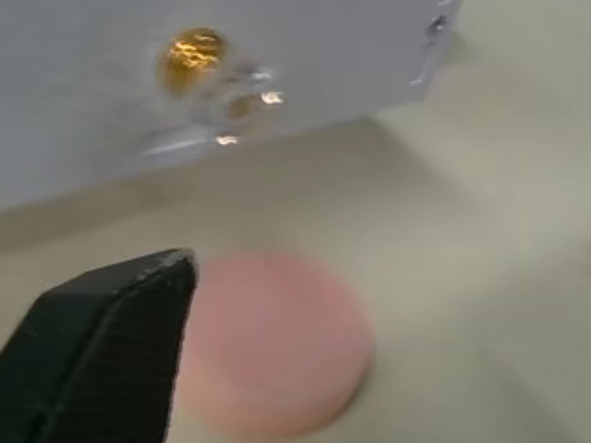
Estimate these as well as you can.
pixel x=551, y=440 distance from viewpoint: 0.187 metres
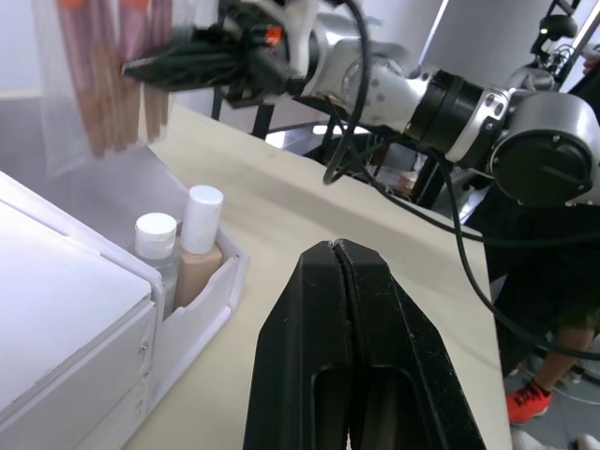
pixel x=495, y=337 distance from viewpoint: 0.399 metres
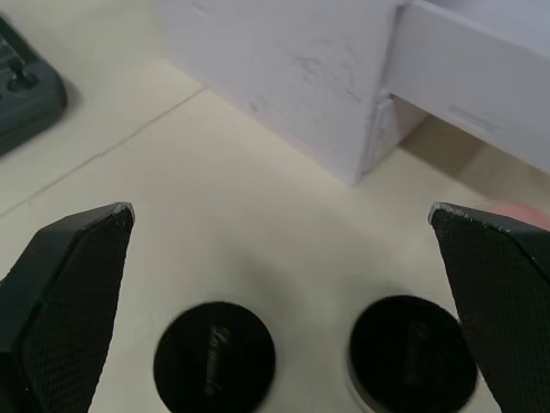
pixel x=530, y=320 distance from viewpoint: 0.071 metres
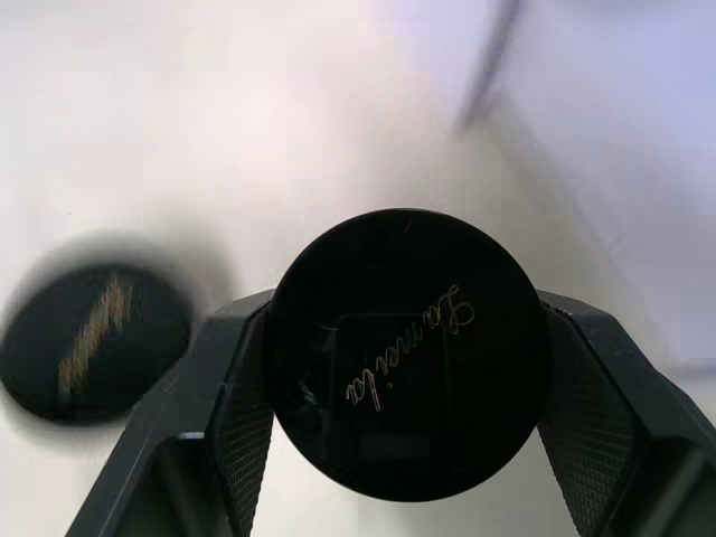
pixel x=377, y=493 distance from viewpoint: 0.074 metres
